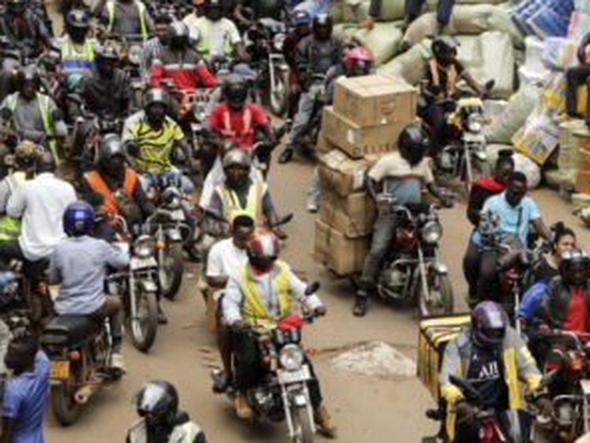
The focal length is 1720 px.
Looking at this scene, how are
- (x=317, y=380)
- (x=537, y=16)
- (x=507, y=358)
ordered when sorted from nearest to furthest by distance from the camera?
(x=507, y=358) < (x=317, y=380) < (x=537, y=16)

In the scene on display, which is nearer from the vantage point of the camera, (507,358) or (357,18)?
(507,358)

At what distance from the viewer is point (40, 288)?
12.5m

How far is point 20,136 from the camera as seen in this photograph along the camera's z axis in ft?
47.4

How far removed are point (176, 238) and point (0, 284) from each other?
2708 mm

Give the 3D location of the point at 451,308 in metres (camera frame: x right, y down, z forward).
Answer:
(1.22, 0.67, 13.36)

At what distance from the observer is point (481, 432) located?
973 cm

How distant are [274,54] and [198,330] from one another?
6.21 meters

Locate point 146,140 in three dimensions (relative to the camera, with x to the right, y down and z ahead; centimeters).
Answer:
(-121, -66, 1403)

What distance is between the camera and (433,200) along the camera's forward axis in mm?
14028

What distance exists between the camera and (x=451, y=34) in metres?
19.0

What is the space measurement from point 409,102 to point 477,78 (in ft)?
14.4

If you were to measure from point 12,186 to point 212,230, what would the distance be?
152 centimetres

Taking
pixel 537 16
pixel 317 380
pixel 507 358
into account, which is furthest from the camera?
pixel 537 16

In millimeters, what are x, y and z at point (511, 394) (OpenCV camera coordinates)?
(1245, 993, 9888)

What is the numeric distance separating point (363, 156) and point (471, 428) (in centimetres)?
449

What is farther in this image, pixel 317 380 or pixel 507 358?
pixel 317 380

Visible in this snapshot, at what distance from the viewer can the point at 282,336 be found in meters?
11.1

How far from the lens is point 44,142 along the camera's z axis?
571 inches

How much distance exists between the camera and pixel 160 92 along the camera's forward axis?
45.6ft

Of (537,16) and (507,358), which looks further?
(537,16)

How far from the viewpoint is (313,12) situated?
20.9 meters

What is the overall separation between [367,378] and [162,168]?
2662mm
